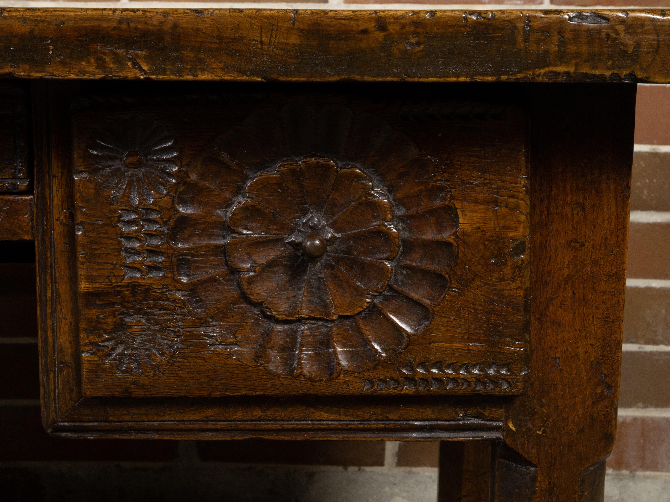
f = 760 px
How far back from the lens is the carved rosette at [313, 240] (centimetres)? 48.4 cm
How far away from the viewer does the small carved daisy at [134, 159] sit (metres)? 0.492 m
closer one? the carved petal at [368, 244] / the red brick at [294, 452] The carved petal
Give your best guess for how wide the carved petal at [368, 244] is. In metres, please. 0.019 m
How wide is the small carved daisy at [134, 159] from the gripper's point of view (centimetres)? 5.9 cm
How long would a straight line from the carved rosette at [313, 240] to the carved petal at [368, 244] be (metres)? 0.038 m
